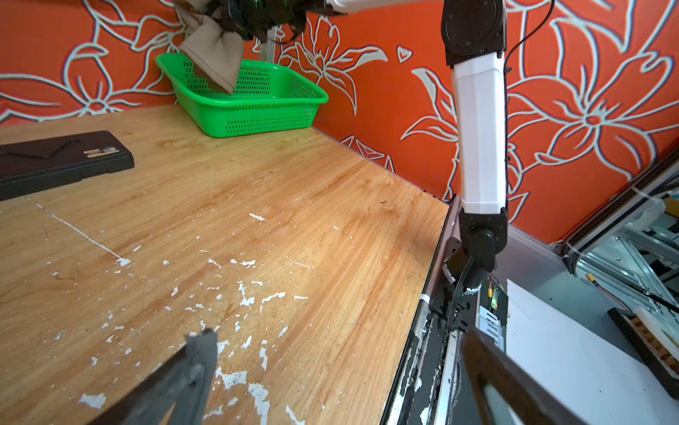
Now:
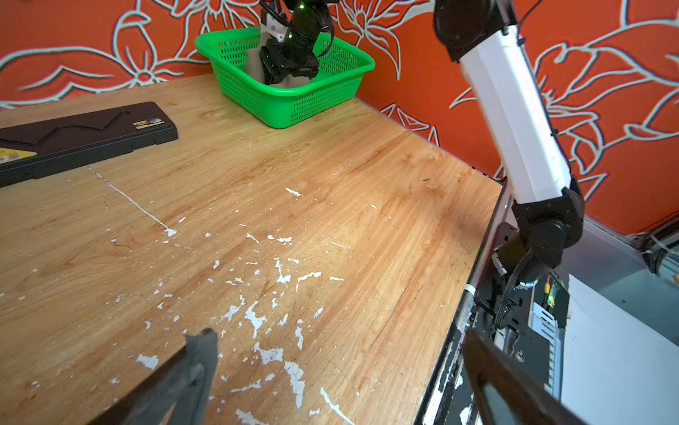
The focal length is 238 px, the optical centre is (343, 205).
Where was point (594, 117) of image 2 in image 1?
[513, 147]
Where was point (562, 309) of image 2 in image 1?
[503, 309]
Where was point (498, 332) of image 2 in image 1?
[450, 334]
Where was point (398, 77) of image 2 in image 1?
[354, 112]
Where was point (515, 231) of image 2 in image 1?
[460, 244]
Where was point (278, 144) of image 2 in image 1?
[242, 172]
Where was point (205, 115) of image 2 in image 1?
[165, 144]
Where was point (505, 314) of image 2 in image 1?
[455, 318]
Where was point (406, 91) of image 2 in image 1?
[363, 125]
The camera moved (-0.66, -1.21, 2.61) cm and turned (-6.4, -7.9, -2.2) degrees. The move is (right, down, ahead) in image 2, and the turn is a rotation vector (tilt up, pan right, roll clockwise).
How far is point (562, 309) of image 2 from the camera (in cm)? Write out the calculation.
In image 1: (503, 309)
Lens distortion: small
Corrected for the turn = (503, 309) rotated by (6.4, 7.9, 2.2) degrees = (543, 295)
Disparity in x = 543 - 562 = -19 px
Pixels from centre = 543 - 343 = 200 px
Depth = (focal length × move right - pixels from centre × move ahead) / disparity = (238 × (-0.66) - 200 × 2.61) / (-19) = (-157.08 - 522) / (-19) = -679.08 / (-19) = 35.7 cm
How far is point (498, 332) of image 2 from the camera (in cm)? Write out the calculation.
In image 1: (450, 334)
Lens distortion: small, but non-square pixels can throw off triangulation
Depth by eye ≈ 31.5 cm
